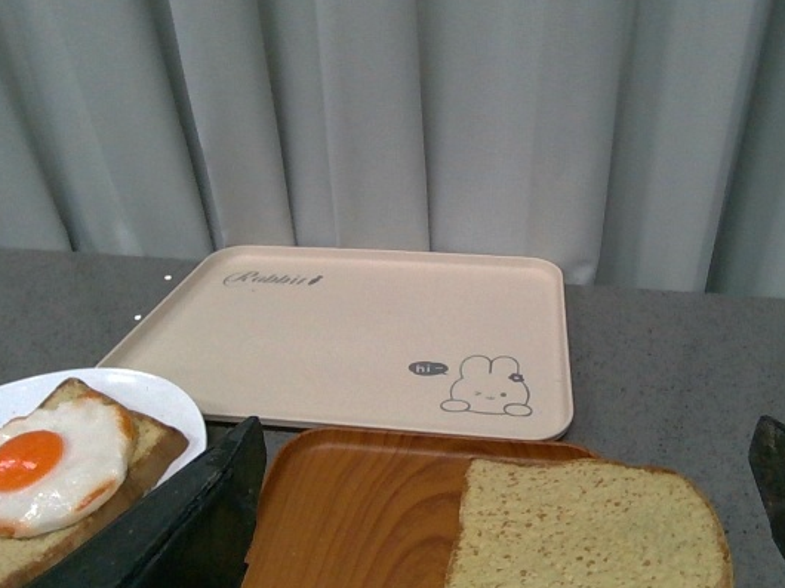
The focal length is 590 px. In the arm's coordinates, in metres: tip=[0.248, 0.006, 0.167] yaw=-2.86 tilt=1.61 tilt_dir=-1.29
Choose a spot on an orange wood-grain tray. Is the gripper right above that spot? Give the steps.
Orange wood-grain tray: at (356, 520)
Where the gripper would land: below the image
Error right in the image ≈ -0.071 m
Error up in the image ≈ 0.178 m
Image right, in the arm's axes = (cos(yaw), sin(yaw)) = (cos(-2.86), sin(-2.86)) = (-0.961, -0.278)
Image up, in the arm's axes = (-sin(yaw), cos(yaw)) = (0.278, -0.961)
Move = error right · image right + error up · image up = -0.071 · (-0.961, -0.278) + 0.178 · (0.278, -0.961) = (0.118, -0.151) m
Target = tip + move = (0.248, 0.006) + (0.118, -0.151) = (0.366, -0.145) m
Distance to move = √(0.118² + (-0.151)²) = 0.192 m
Lined up (within 0.02 m)? 0.192 ≥ 0.02, so no
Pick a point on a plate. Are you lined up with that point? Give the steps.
Plate: at (148, 394)
Where the gripper would land: below the image
Error right in the image ≈ -0.226 m
Error up in the image ≈ 0.257 m
Image right, in the arm's axes = (cos(yaw), sin(yaw)) = (cos(-2.86), sin(-2.86)) = (-0.961, -0.278)
Image up, in the arm's axes = (-sin(yaw), cos(yaw)) = (0.278, -0.961)
Move = error right · image right + error up · image up = -0.226 · (-0.961, -0.278) + 0.257 · (0.278, -0.961) = (0.289, -0.184) m
Target = tip + move = (0.248, 0.006) + (0.289, -0.184) = (0.537, -0.178) m
Distance to move = √(0.289² + (-0.184)²) = 0.343 m
Lined up (within 0.02 m)? 0.343 ≥ 0.02, so no
